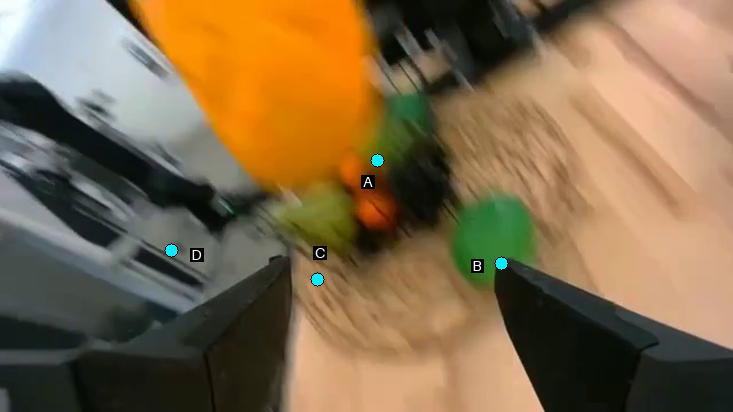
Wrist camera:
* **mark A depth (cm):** 35.6
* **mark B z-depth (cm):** 10.6
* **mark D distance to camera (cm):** 331.0
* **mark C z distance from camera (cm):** 47.8
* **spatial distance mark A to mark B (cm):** 25.9
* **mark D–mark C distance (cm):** 329.4
